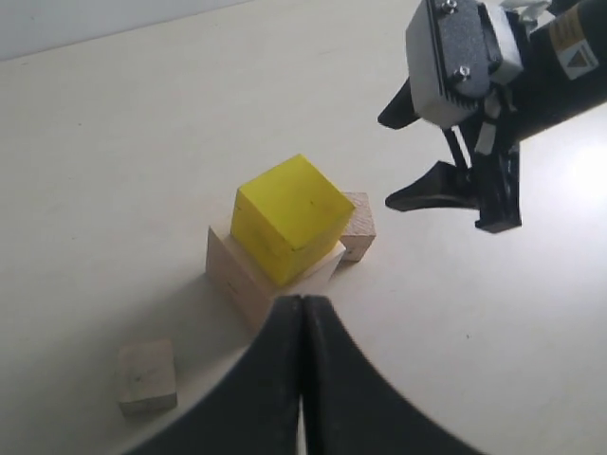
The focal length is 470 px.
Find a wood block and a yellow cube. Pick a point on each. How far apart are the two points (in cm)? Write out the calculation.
Wood block: pixel (146, 365), depth ≈ 33.8 cm
Yellow cube: pixel (291, 215), depth ≈ 31.3 cm
Gap across the image ≈ 15.0 cm
Depth gap = 33.8 - 31.3 = 2.5 cm
Total distance = √(gap across the image² + depth gap²) = √(15.0² + 2.5²) = 15.2 cm
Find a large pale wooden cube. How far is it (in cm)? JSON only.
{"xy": [232, 269], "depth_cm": 37.0}
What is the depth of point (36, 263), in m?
0.41
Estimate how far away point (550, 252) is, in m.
0.52
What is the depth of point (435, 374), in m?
0.41
